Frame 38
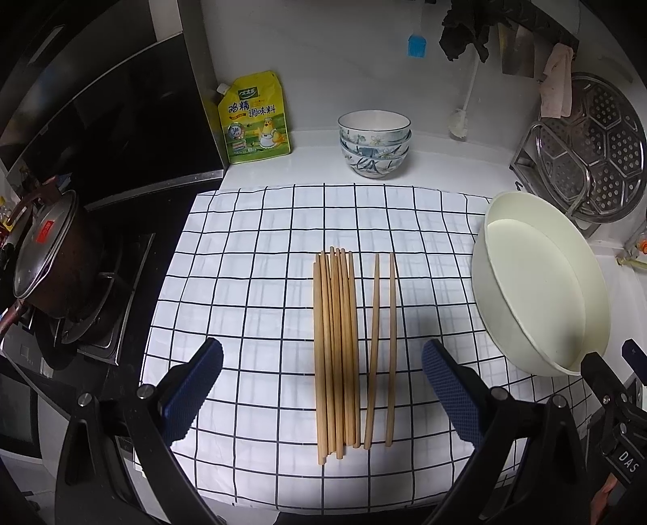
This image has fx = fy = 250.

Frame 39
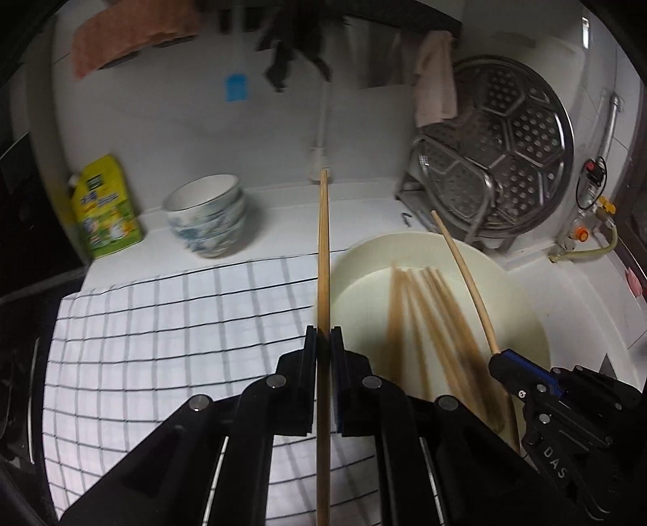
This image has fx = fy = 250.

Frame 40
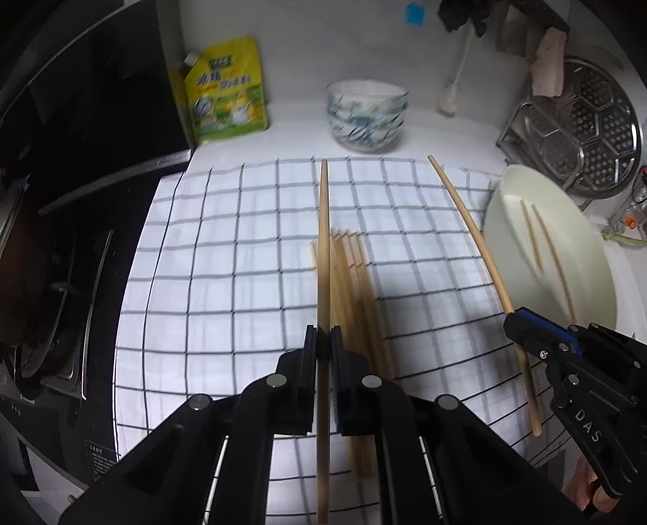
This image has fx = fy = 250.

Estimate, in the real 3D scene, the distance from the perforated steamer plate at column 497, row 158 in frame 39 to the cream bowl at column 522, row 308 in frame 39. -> My estimate is 22.5 cm.
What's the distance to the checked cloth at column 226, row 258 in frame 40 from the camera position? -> Roughly 24.8 cm from the viewpoint.
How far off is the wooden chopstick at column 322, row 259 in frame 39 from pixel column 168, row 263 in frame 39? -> I'd say 32.2 cm.
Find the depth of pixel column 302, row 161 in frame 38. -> About 44.5 cm.
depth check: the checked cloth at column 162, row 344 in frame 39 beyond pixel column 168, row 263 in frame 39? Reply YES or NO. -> NO.
